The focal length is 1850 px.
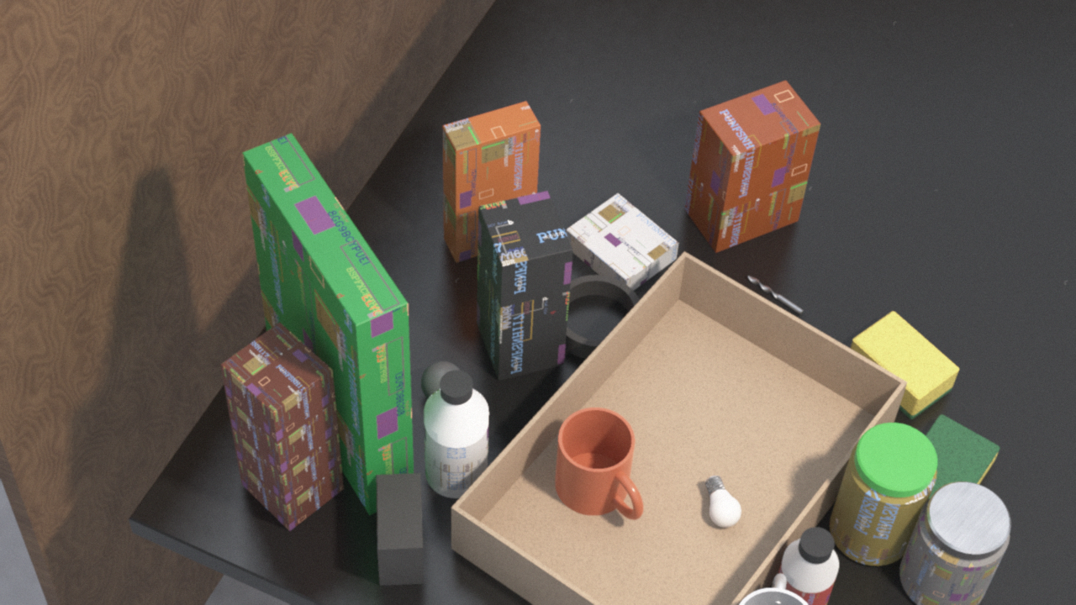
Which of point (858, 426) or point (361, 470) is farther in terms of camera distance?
point (858, 426)

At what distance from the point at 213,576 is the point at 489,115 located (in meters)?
0.853

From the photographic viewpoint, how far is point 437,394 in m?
1.692

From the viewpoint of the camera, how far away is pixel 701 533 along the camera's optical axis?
1.755m

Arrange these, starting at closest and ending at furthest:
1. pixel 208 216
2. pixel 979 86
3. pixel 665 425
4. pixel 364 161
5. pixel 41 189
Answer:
pixel 41 189
pixel 665 425
pixel 208 216
pixel 979 86
pixel 364 161

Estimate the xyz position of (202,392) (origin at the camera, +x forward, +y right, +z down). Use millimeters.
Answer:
(2123, -386, 104)

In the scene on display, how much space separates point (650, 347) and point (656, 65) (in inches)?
15.87

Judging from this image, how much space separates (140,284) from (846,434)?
0.724m

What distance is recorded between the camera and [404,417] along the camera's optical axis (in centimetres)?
166.0

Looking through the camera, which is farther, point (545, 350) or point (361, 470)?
point (545, 350)

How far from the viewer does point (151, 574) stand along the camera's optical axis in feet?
7.166

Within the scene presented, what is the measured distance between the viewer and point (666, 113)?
2.086 metres

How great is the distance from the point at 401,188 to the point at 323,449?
408 mm

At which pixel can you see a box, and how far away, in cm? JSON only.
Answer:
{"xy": [399, 528], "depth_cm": 167.1}

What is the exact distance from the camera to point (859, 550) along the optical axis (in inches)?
67.86

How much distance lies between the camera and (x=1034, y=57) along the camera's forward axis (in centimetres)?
216.0

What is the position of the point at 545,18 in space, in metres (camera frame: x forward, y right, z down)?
(2.171, 0.008, -0.334)

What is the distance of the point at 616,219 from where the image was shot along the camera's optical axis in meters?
1.952
